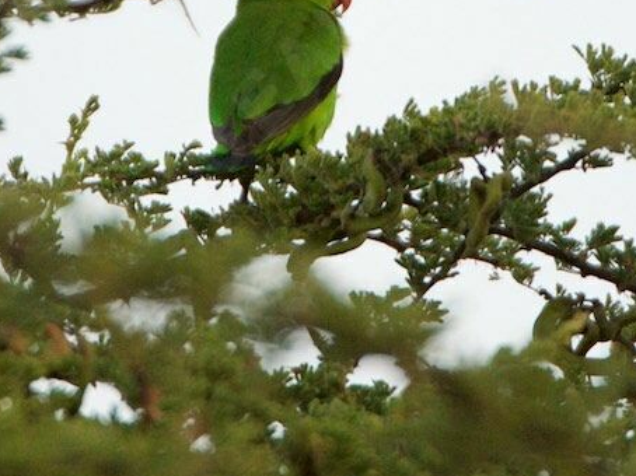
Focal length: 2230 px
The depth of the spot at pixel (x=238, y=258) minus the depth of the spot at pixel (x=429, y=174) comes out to -430 mm.
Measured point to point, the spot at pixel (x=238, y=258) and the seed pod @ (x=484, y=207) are 381 mm apart.
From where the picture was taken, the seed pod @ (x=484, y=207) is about 1057 mm away.
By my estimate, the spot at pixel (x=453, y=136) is 1103 mm from the camera.
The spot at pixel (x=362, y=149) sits 1130 mm from the camera.
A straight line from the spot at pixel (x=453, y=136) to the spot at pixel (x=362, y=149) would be 53 mm long.
